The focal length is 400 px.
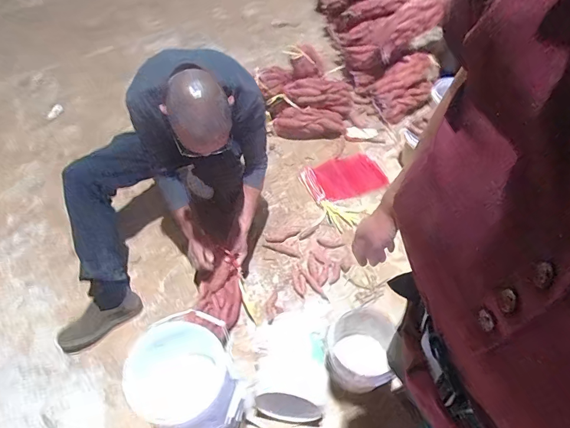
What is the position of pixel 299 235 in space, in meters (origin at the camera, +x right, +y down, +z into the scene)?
(0.058, 0.088, 1.594)

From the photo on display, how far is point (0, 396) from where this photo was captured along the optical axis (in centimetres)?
125.0

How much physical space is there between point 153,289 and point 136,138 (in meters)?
0.545

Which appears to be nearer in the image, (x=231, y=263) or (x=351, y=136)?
(x=231, y=263)

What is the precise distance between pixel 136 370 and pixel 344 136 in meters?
1.360

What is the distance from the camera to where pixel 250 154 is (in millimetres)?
1338

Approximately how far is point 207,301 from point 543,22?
4.172 feet

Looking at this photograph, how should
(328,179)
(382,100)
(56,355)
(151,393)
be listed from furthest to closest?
(382,100)
(328,179)
(56,355)
(151,393)

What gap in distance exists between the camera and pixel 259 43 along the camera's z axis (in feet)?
8.596

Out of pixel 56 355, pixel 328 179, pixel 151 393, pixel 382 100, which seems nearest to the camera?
pixel 151 393

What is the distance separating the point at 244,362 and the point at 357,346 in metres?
0.357

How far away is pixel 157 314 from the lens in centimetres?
142.6

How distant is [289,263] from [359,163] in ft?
2.007

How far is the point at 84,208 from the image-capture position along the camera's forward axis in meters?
1.402

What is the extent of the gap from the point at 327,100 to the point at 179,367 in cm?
139.5

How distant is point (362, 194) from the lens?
1.725 meters

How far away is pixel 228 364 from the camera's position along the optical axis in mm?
1228

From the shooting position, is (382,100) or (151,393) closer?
(151,393)

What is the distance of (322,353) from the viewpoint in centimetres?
122.2

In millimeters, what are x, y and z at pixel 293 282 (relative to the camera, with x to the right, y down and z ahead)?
(32, 255, 1476)

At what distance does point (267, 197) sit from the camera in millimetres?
1727

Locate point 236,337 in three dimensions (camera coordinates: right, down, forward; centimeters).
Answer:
(-16.2, 41.6, 133.8)

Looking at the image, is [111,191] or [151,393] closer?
[151,393]
